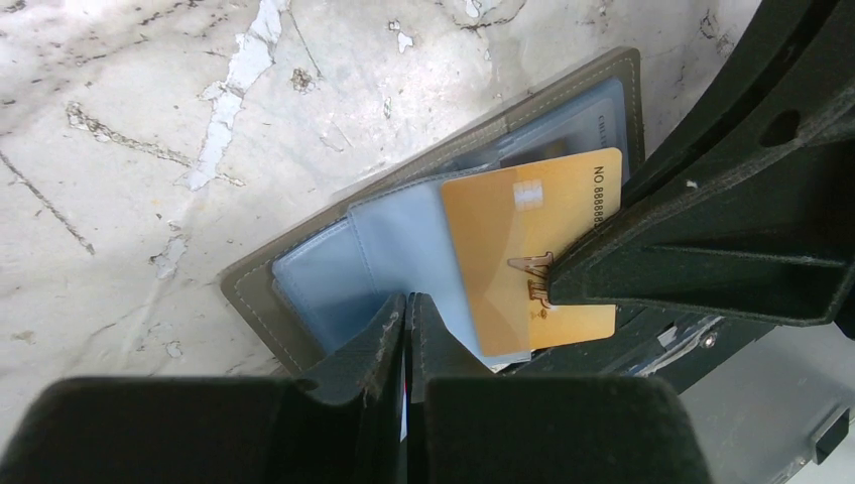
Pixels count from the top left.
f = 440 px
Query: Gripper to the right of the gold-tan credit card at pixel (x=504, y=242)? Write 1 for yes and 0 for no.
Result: 0
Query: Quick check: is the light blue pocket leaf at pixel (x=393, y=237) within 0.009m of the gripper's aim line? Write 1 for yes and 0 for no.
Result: 0
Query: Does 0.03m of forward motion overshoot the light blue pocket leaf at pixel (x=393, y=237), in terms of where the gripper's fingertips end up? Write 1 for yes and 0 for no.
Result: 1
